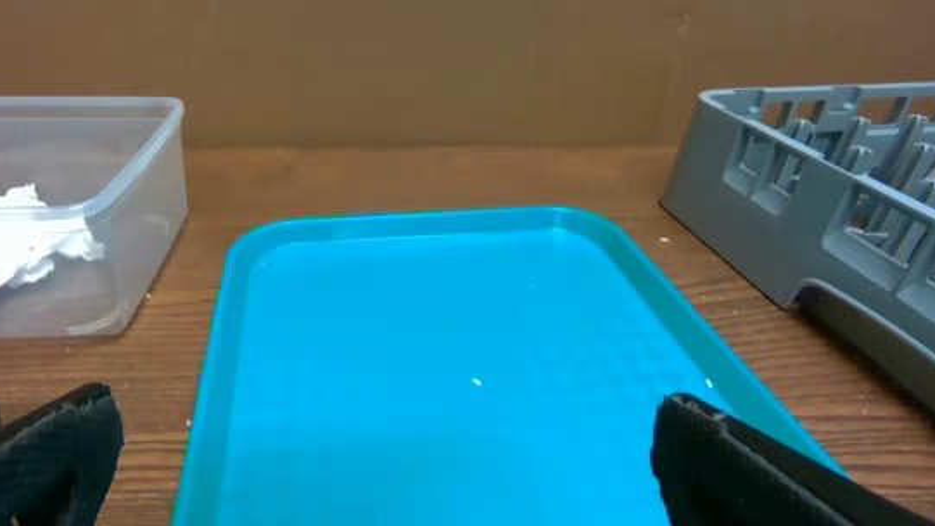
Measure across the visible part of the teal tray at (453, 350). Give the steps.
Actual span: about 30.5 cm
Opposite edges: (204, 366), (745, 366)
Apparent span = 745 - 204 = 541 px
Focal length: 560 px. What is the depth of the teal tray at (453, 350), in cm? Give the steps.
Distance = focal length * actual span / apparent span = 560 * 30.5 / 541 = 31.6 cm
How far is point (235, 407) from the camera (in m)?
0.304
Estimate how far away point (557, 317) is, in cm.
37.2
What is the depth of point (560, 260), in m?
0.431
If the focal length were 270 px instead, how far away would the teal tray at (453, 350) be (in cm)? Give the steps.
Distance = focal length * actual span / apparent span = 270 * 30.5 / 541 = 15.2 cm
